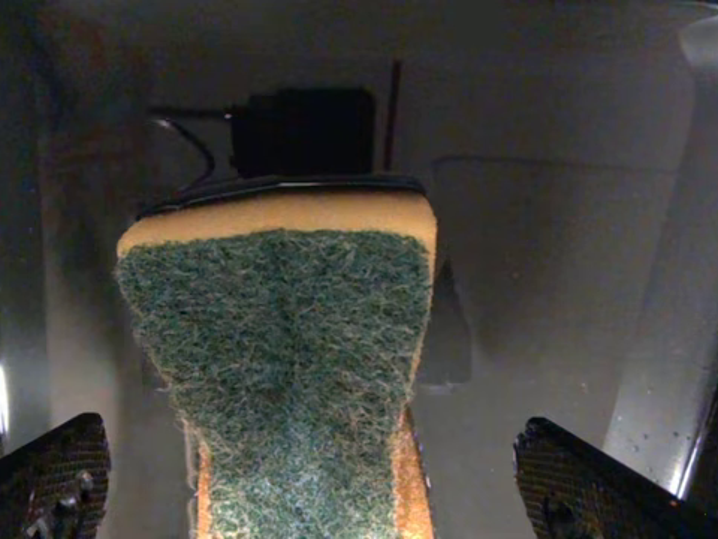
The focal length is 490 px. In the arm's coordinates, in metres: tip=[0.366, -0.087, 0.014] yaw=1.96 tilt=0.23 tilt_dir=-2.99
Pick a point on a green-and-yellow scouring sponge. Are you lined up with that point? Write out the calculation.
Green-and-yellow scouring sponge: at (278, 345)
Where the gripper would land: (307, 441)
Error right in the image ≈ -0.006 m
Error up in the image ≈ 0.025 m
Image right, in the arm's axes = (cos(yaw), sin(yaw)) = (cos(1.96), sin(1.96)) = (-0.379, 0.925)
Image up, in the arm's axes = (-sin(yaw), cos(yaw)) = (-0.925, -0.379)
Move = error right × image right + error up × image up = -0.006 × (-0.379, 0.925) + 0.025 × (-0.925, -0.379) = (-0.021, -0.015) m
New position = tip + move = (0.366, -0.087) + (-0.021, -0.015) = (0.345, -0.102) m
Length of the move = √((-0.021)² + (-0.015)²) = 0.026 m
Lined up (within 0.02 m)? 0.026 ≥ 0.02, so no
